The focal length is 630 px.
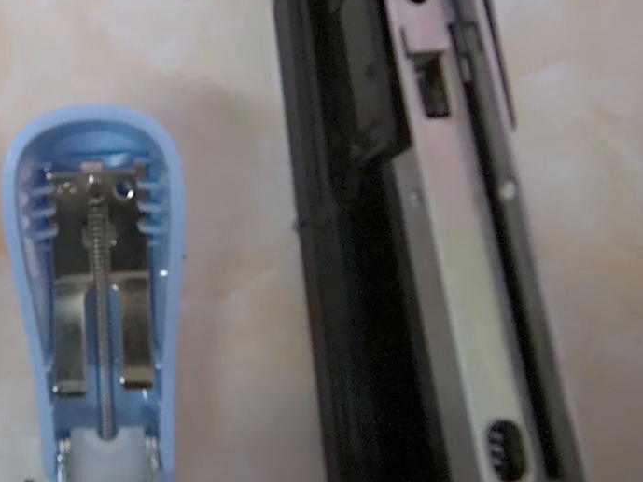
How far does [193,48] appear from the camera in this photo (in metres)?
0.136

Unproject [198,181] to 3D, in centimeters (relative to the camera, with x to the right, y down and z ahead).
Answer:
(-2.5, -1.2, 13.1)

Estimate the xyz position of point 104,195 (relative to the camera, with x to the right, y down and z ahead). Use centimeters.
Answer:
(-3.4, -0.7, 9.6)

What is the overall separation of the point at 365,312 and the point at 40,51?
84mm

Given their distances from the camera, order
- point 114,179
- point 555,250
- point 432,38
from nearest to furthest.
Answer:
point 114,179, point 432,38, point 555,250

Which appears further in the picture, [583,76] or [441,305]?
[583,76]

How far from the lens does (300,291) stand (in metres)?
0.134

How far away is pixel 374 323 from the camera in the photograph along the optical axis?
127mm

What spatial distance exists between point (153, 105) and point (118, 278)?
4.6 cm

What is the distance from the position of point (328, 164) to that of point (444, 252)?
0.030m

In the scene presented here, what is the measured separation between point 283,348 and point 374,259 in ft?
0.078

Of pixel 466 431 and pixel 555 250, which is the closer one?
pixel 466 431

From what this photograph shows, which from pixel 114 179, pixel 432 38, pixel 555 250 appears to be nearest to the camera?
pixel 114 179

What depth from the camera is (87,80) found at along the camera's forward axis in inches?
5.03

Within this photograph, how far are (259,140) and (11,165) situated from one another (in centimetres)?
6.1

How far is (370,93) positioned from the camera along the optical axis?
118 millimetres

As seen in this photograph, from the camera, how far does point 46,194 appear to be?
0.091m

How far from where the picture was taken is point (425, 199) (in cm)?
11.2

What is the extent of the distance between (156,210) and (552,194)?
0.088 m

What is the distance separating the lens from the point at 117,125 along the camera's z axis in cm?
9.2

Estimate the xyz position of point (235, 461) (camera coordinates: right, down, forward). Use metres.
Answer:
(-0.017, 0.040, 0.125)

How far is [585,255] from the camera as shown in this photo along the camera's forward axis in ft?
0.496

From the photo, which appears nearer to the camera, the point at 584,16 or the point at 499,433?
the point at 499,433
